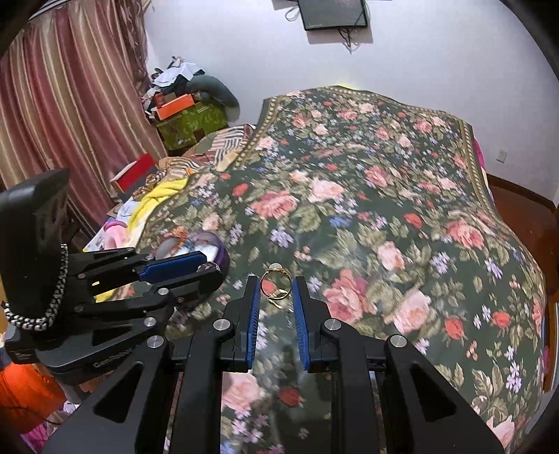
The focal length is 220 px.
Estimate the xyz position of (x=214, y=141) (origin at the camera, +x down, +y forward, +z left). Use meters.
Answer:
(-0.500, 1.104, 0.323)

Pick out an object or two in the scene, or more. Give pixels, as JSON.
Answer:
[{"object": "gold ring", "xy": [275, 285]}, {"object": "curtain", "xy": [62, 104]}]

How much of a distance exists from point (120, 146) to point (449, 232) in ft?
6.692

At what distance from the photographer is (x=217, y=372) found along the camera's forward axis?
0.057 meters

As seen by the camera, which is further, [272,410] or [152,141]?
[152,141]

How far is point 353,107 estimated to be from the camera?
2.035 ft

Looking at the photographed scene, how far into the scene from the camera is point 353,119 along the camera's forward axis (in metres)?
0.594

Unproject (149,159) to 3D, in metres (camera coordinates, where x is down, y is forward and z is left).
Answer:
(-0.431, 1.104, 0.742)

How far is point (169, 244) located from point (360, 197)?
10.81 inches

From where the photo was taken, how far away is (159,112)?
1255mm

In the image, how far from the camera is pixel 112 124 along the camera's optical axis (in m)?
1.259

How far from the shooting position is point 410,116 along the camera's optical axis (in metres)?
0.516

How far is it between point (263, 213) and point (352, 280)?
14.4cm

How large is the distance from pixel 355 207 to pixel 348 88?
2.216 feet

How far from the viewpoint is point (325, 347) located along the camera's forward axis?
0.231 ft

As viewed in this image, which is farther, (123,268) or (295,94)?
(295,94)

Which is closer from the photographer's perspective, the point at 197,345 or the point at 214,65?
the point at 197,345

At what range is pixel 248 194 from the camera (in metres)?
0.325
